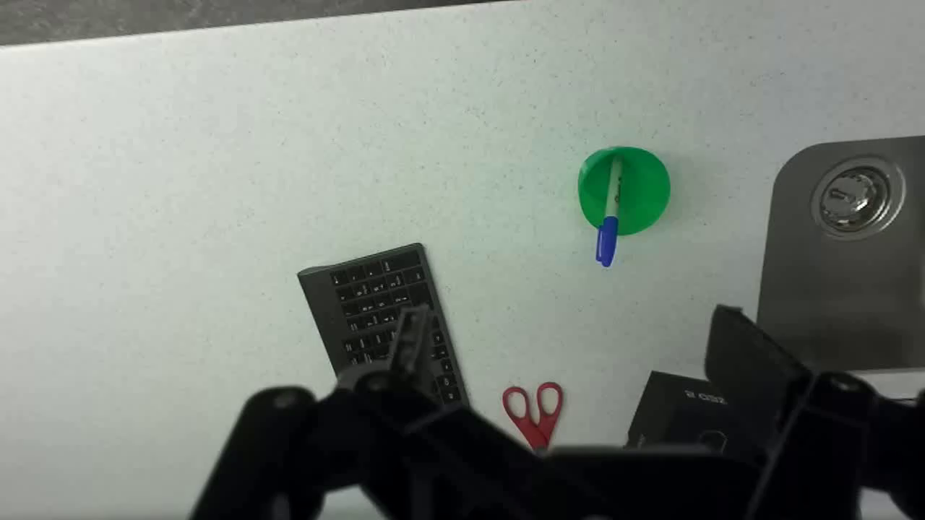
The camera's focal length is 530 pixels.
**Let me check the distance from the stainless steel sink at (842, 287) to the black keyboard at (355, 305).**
roughly 0.525 m

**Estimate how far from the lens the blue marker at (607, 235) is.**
roughly 0.453 m

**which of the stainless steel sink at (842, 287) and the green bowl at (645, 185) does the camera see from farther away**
the stainless steel sink

